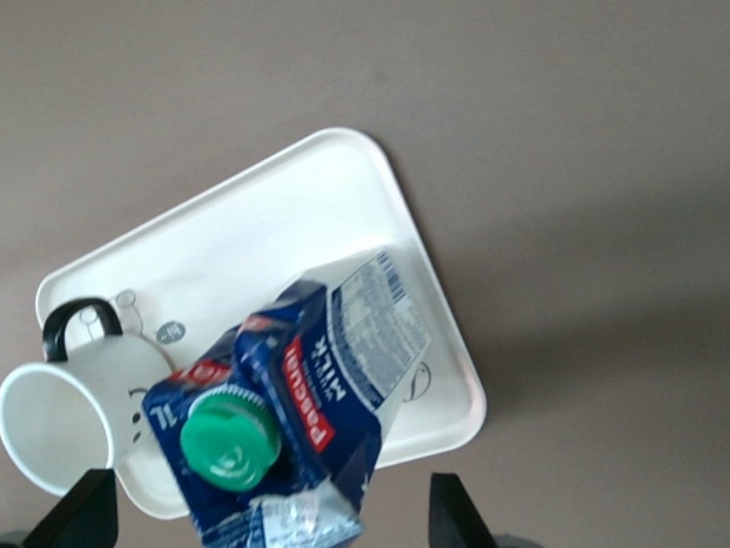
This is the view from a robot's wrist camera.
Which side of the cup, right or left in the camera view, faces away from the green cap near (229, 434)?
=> Left
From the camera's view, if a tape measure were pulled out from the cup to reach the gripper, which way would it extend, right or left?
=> Right
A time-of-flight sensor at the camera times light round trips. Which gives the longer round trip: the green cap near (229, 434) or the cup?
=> The cup
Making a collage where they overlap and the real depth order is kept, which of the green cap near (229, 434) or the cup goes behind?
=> The cup
